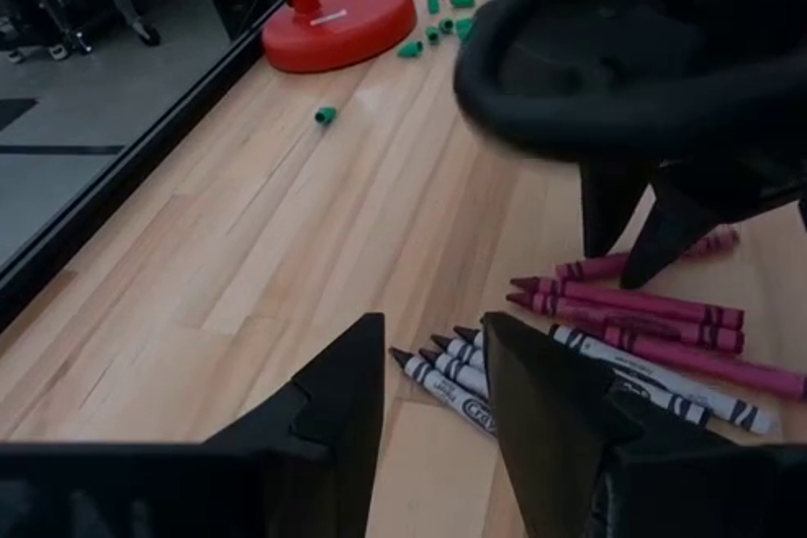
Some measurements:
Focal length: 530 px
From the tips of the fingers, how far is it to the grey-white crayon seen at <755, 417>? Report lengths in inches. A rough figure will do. About 6 inches.
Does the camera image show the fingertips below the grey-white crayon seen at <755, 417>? No.
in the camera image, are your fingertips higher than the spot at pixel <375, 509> Yes.
